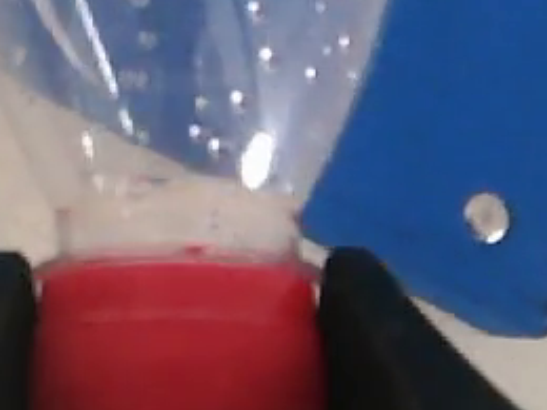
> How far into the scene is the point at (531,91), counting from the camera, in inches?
Around 7.5 in
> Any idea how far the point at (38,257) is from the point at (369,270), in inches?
Around 3.7 in
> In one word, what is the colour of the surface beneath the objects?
Beige
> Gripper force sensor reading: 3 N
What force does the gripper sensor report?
3 N
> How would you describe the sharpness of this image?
The image is rather soft and blurred, with little fine detail.
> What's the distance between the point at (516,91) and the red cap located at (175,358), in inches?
Around 4.2 in
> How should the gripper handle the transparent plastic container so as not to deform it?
Grip gently by the cap
